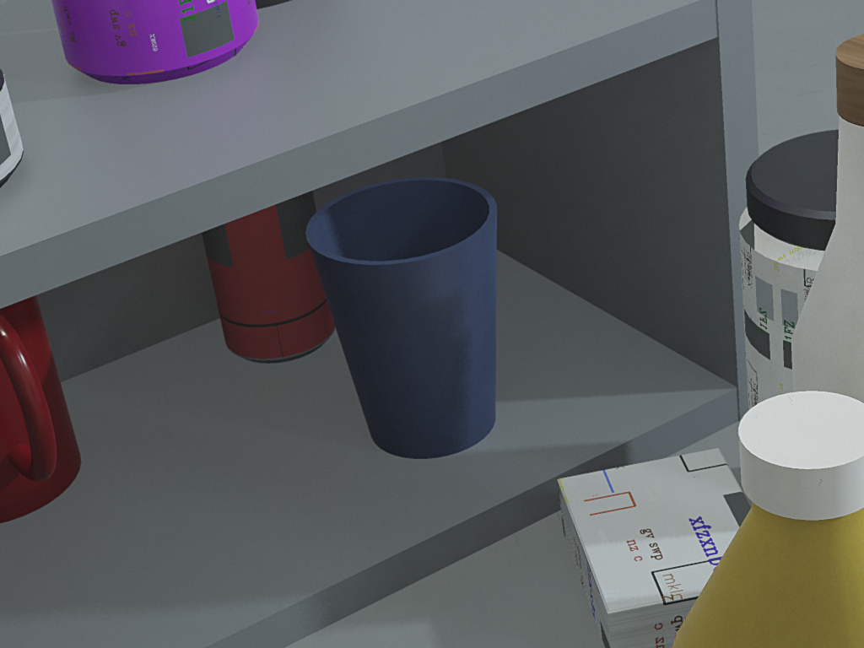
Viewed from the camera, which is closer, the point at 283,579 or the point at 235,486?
the point at 283,579

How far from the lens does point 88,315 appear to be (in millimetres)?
820

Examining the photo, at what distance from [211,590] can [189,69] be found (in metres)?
0.196

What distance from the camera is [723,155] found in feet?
2.274

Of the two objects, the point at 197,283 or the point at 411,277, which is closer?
the point at 411,277

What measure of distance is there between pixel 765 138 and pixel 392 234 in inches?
13.08

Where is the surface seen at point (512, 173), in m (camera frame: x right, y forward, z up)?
(0.038, 0.842, 0.072)

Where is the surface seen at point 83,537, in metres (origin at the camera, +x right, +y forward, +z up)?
(-0.141, 0.712, -0.086)

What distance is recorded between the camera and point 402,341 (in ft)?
2.273

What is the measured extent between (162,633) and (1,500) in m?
0.114

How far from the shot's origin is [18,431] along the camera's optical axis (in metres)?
0.716

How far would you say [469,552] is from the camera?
0.695 metres

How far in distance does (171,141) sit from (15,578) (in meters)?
0.199

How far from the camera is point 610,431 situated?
0.728m

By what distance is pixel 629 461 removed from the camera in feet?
2.379

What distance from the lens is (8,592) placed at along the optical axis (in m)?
0.686

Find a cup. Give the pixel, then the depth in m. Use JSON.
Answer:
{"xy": [414, 308], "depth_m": 0.684}

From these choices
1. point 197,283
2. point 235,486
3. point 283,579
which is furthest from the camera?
point 197,283
